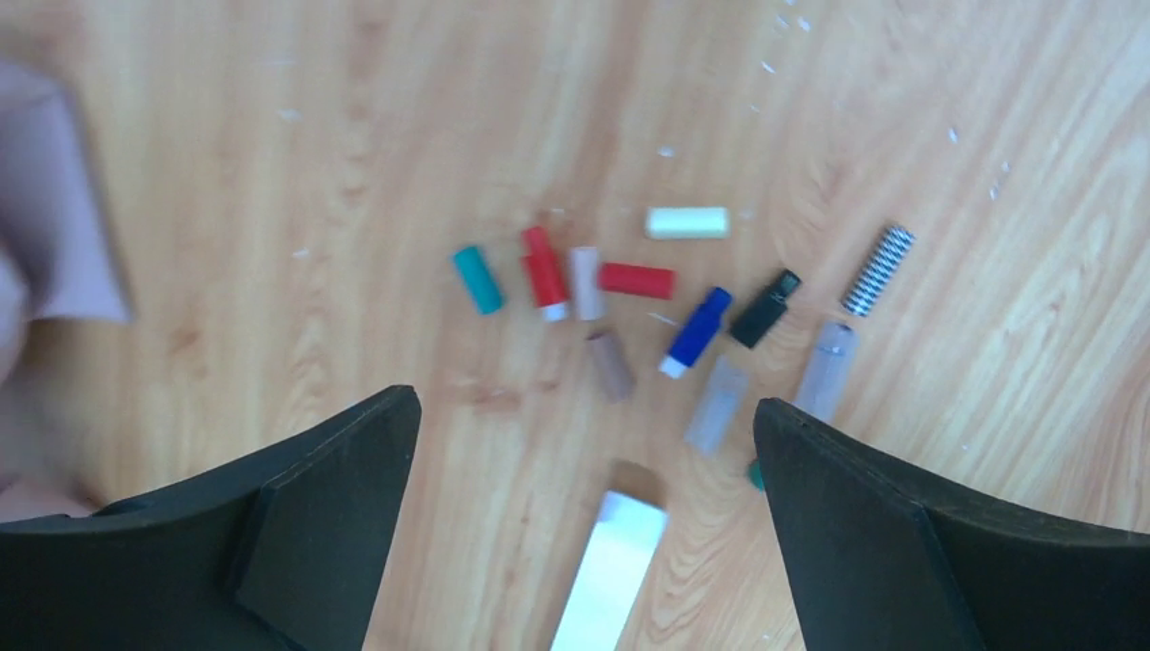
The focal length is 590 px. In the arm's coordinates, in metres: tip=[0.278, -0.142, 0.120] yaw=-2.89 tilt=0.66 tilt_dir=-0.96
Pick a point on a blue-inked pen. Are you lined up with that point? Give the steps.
Blue-inked pen: pixel (700, 328)
Going straight down, the gripper lands at: (653, 311)
Offset right in the image ≈ 0.021 m
Offset up in the image ≈ -0.003 m
Image right, in the arm's axes = (cos(yaw), sin(yaw)) = (cos(-2.89), sin(-2.89)) = (-0.969, -0.249)
Image up, in the arm's axes = (-sin(yaw), cos(yaw)) = (0.249, -0.969)
Move = offset right * image right + offset up * image up = 0.021 * (-0.969, -0.249) + (-0.003) * (0.249, -0.969) = (-0.021, -0.002) m
Goal = tip + move = (0.278, -0.142) + (-0.021, -0.002) = (0.257, -0.144) m
Length of the move = sqrt((-0.021)^2 + (-0.002)^2) = 0.021 m
Lined up (within 0.02 m)? 0.021 >= 0.02, so no
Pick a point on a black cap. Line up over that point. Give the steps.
Black cap: pixel (764, 311)
Going straight down, the gripper lands at: (653, 311)
Offset right in the image ≈ 0.045 m
Offset up in the image ≈ 0.006 m
Image right, in the arm's axes = (cos(yaw), sin(yaw)) = (cos(-2.89), sin(-2.89)) = (-0.969, -0.249)
Image up, in the arm's axes = (-sin(yaw), cos(yaw)) = (0.249, -0.969)
Move = offset right * image right + offset up * image up = 0.045 * (-0.969, -0.249) + 0.006 * (0.249, -0.969) = (-0.042, -0.017) m
Goal = tip + move = (0.278, -0.142) + (-0.042, -0.017) = (0.236, -0.159) m
Length of the move = sqrt((-0.042)^2 + (-0.017)^2) = 0.045 m
Lined up already (within 0.02 m)? 0.045 >= 0.02, so no
